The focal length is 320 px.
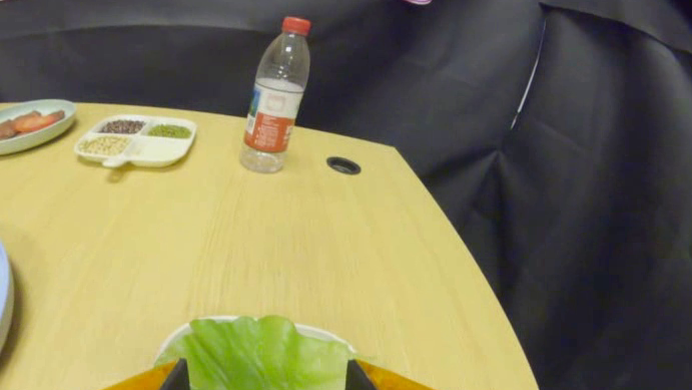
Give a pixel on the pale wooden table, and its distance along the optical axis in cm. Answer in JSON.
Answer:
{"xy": [191, 240], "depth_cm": 27.3}

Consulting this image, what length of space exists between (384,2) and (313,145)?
0.47m

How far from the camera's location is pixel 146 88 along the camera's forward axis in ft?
2.01

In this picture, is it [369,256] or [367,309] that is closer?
[367,309]

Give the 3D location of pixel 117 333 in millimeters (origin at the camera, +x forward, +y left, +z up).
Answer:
(161, 154, -108)

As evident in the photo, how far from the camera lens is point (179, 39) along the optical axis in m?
0.57

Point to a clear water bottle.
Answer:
[274, 97]

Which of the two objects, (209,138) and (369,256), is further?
(209,138)

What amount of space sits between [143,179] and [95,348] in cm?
25.1

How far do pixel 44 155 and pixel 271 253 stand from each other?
0.38 meters

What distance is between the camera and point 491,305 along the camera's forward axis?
0.31m

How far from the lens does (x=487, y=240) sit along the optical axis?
83.3 centimetres

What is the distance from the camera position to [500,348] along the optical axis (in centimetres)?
25.5

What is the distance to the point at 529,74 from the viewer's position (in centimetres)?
74.0

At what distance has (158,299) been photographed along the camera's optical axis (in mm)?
202

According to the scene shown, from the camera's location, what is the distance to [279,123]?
0.40 meters

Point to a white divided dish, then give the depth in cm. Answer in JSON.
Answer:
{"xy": [136, 139], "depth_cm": 38.2}

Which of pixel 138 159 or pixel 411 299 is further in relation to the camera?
pixel 138 159

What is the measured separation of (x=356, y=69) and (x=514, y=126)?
1.543 feet

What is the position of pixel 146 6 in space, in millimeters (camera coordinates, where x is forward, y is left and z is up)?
(499, 408, 515)
